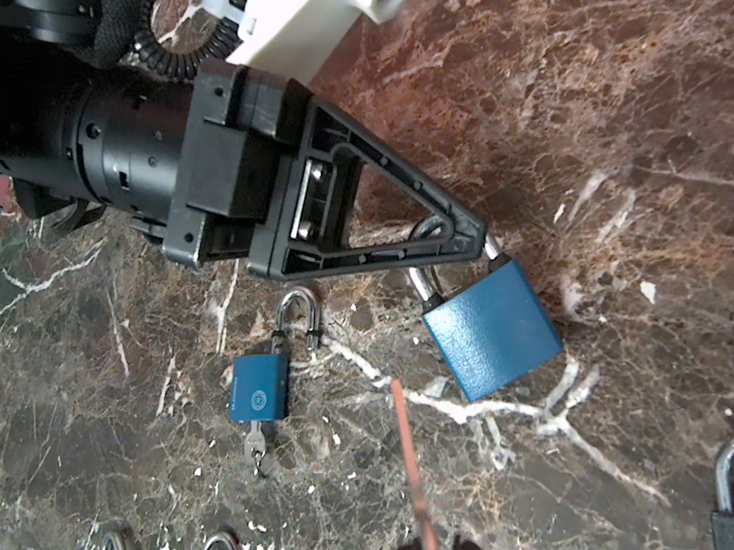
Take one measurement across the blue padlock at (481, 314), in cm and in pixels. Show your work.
True size: about 4.4 cm
Edges: (435, 339), (530, 288)
Apparent size = sqrt((530 - 435)^2 + (339 - 288)^2) = 108 px
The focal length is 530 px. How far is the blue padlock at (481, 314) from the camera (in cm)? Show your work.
Depth = focal length * true size / apparent size = 530 * 4.4 / 108 = 21.6 cm
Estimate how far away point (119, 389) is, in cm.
40.5
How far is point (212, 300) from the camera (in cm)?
36.2
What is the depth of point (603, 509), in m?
0.20
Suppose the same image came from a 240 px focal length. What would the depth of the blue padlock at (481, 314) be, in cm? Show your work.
Depth = focal length * true size / apparent size = 240 * 4.4 / 108 = 9.8 cm
